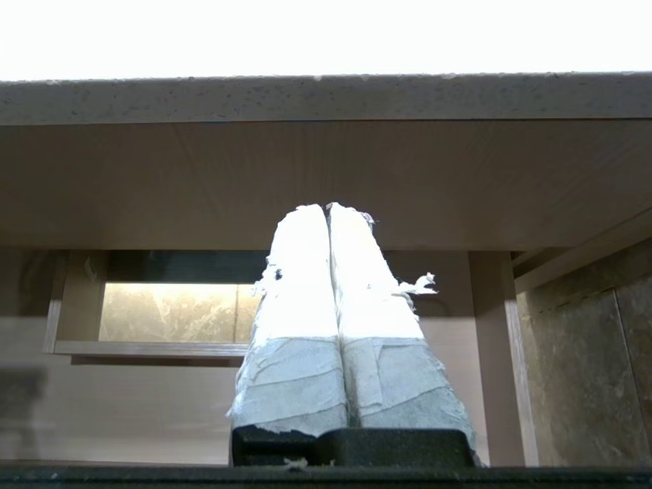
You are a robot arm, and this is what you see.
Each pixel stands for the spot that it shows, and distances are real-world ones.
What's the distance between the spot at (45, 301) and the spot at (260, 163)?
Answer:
22.8 inches
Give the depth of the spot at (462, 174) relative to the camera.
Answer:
12.8 inches
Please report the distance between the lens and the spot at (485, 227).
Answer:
17.7 inches
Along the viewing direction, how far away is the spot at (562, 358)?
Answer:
26.5 inches
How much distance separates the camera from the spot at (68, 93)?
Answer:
8.0 inches
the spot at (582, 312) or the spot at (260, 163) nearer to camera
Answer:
the spot at (260, 163)
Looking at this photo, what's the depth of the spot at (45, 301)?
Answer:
26.7 inches
